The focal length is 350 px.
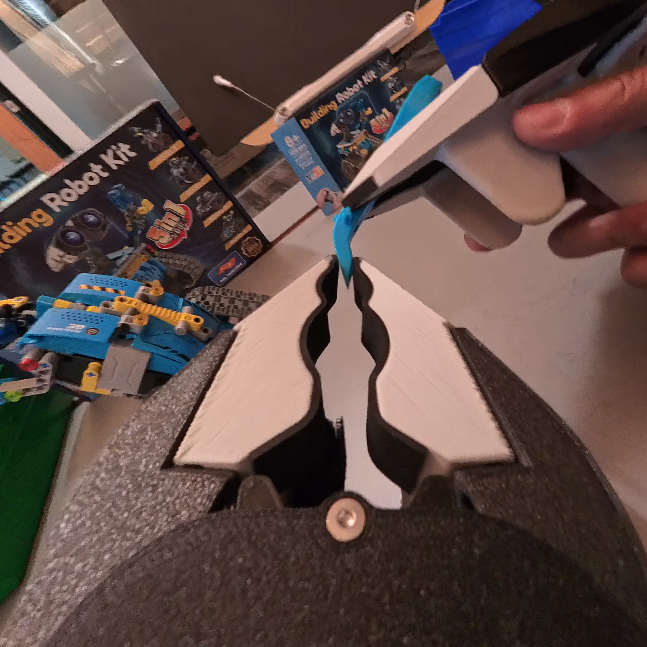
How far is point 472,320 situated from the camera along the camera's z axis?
234mm

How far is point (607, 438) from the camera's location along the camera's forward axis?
0.153 meters

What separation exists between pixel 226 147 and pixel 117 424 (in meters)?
0.360

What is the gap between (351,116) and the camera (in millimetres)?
431

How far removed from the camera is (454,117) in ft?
0.361

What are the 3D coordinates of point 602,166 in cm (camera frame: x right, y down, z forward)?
(10.9, -6.1, 12.1)

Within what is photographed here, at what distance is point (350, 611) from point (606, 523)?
42mm

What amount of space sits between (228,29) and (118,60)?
3.744m

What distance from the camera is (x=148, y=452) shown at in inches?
2.75

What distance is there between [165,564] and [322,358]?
25.0 centimetres

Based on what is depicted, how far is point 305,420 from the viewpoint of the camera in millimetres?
73

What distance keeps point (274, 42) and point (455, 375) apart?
496mm

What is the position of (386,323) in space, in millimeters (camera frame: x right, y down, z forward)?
(18, -1, 97)

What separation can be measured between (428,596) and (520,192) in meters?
0.122

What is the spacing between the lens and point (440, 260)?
11.48 inches

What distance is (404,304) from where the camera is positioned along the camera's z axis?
0.103m

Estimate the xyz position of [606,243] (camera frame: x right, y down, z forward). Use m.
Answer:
(0.123, -0.035, 0.138)

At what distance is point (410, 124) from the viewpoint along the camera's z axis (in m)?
0.120
